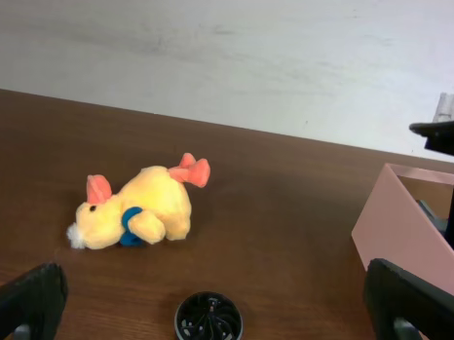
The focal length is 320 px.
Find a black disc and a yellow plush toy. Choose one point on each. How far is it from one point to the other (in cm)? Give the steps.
Black disc: pixel (208, 320), depth ≈ 23.1 cm
Yellow plush toy: pixel (136, 216), depth ≈ 29.2 cm
Gap in the image plane ≈ 9.5 cm
Depth gap = 29.2 - 23.1 = 6.1 cm
Straight-line distance = √(gap in the image plane² + depth gap²) = √(9.5² + 6.1²) = 11.3 cm
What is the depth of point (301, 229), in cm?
38.3
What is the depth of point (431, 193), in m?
0.34
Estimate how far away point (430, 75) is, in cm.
55.7
